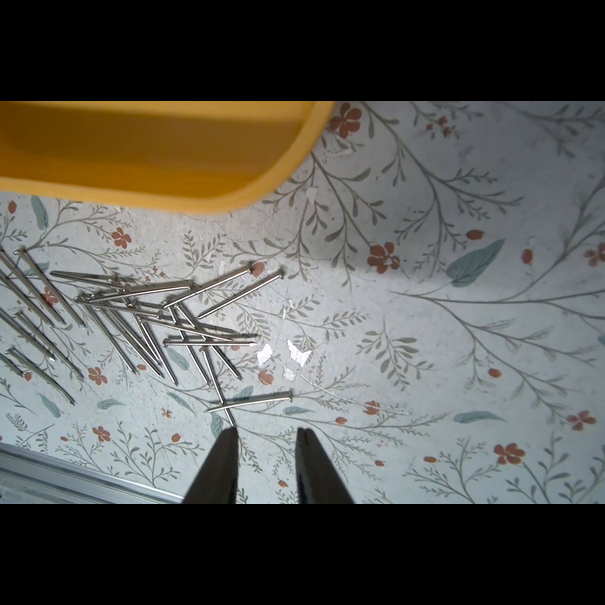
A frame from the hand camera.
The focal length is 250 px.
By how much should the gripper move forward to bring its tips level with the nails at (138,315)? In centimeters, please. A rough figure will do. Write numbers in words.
Eleven centimetres
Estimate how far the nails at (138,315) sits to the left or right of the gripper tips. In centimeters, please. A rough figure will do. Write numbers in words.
Ten centimetres to the left
